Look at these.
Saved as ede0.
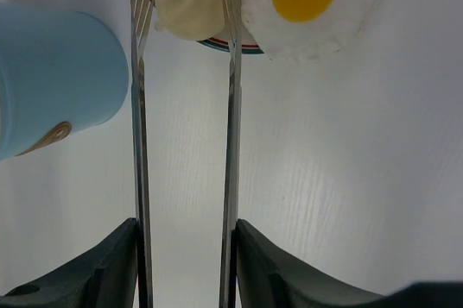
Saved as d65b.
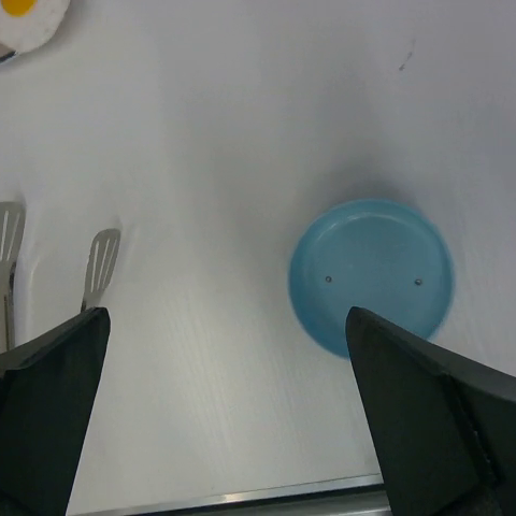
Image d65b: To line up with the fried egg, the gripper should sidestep left.
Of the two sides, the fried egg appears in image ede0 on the right.
